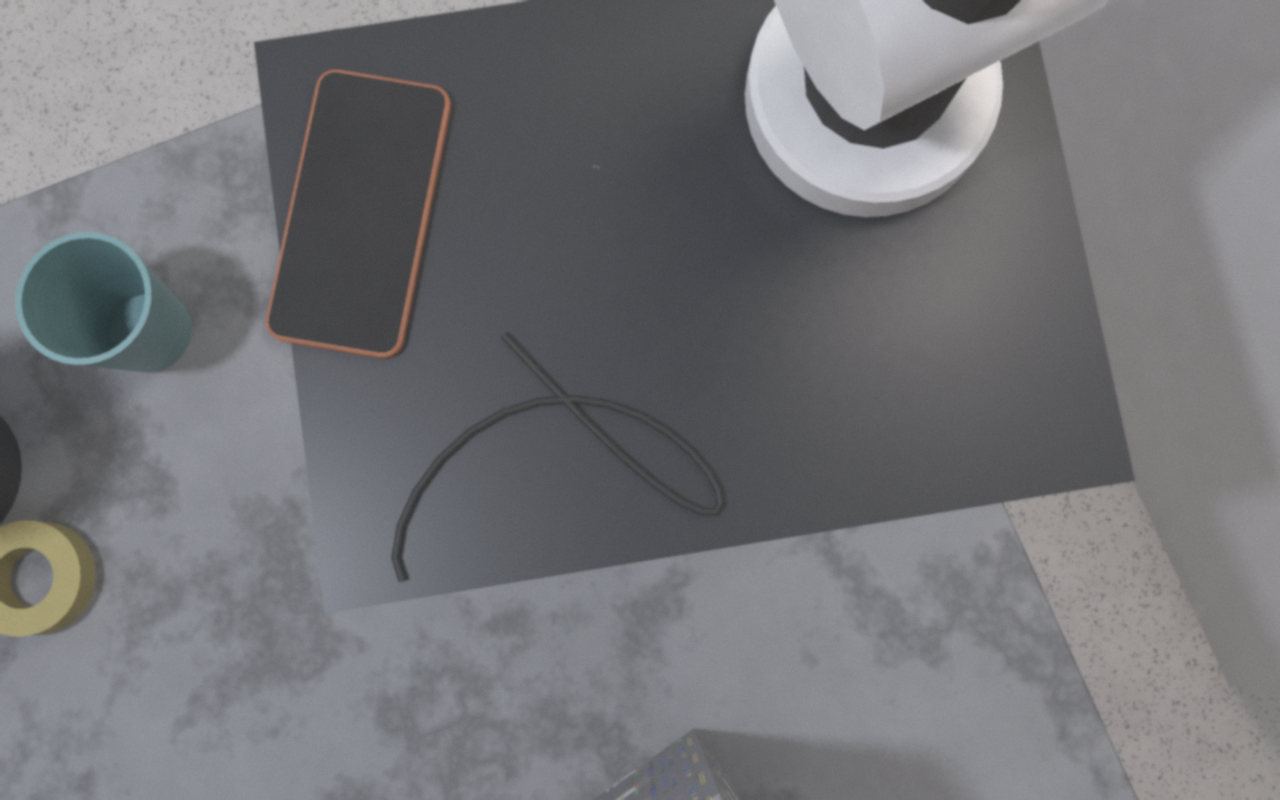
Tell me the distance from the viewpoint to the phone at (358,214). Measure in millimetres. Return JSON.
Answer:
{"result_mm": 687}
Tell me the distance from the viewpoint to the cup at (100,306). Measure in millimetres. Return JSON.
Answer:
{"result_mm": 668}
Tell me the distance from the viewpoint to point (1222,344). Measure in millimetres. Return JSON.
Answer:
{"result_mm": 1065}
